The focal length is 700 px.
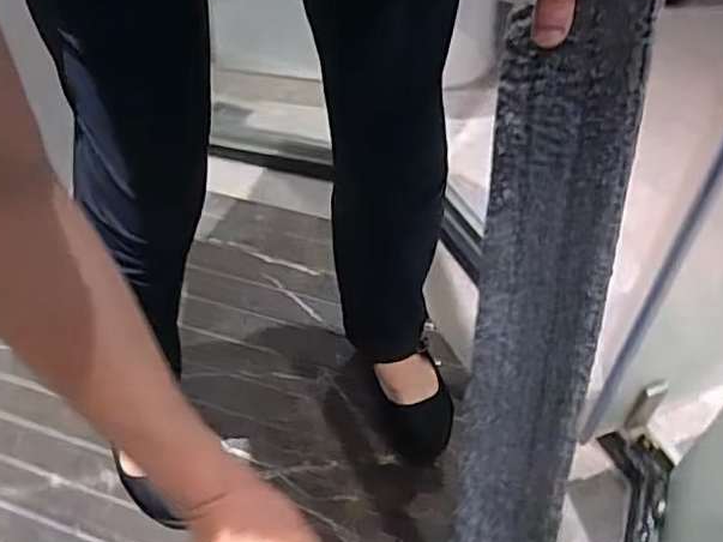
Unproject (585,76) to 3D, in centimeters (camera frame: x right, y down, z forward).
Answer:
(13.3, -11.4, 45.1)

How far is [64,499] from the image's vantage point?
0.837 m

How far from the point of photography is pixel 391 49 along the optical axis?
0.602 meters

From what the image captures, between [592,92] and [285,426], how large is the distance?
608 mm

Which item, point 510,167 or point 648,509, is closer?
point 510,167

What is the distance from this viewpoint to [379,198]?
686 millimetres

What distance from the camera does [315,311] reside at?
1.033m

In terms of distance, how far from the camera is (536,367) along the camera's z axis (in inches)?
21.11

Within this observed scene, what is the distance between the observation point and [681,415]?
907mm

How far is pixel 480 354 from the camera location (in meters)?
0.583

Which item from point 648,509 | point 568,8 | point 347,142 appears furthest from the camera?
point 648,509

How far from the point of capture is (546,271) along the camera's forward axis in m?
0.511

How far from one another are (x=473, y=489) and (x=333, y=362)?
1.211 feet

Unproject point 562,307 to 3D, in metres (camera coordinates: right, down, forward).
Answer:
(0.141, 0.029, 0.506)

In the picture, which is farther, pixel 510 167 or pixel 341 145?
pixel 341 145

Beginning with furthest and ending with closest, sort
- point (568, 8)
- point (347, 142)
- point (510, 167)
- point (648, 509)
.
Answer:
1. point (648, 509)
2. point (347, 142)
3. point (510, 167)
4. point (568, 8)

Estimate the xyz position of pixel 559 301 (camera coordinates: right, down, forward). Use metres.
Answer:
(0.139, 0.025, 0.508)

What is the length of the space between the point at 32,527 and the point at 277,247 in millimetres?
562

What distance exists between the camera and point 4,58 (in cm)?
31.3

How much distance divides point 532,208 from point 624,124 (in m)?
0.086

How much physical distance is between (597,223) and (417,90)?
0.213 metres

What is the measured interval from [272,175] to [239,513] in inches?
37.23

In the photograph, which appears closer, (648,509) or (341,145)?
(341,145)
